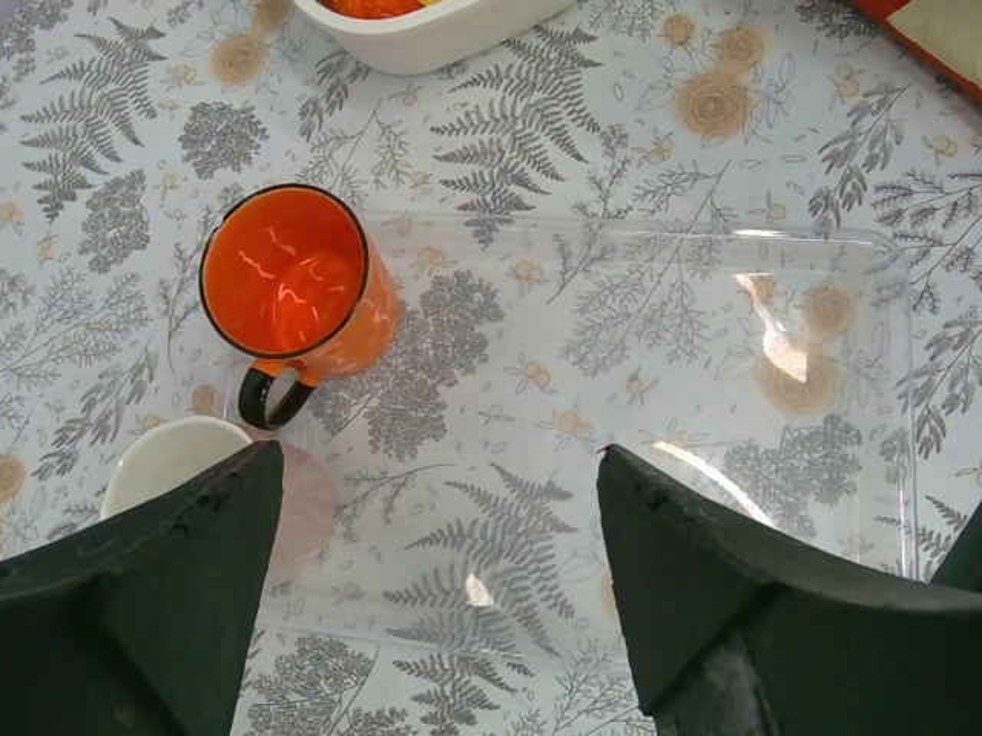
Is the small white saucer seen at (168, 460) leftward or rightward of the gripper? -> left
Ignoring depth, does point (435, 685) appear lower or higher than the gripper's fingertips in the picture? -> lower
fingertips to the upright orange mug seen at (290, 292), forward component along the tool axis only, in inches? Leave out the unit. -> 8.5
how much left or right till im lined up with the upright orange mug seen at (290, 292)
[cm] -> left 9.3
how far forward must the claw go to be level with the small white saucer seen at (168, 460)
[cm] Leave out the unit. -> 7.7
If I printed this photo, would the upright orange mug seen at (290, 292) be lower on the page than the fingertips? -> no
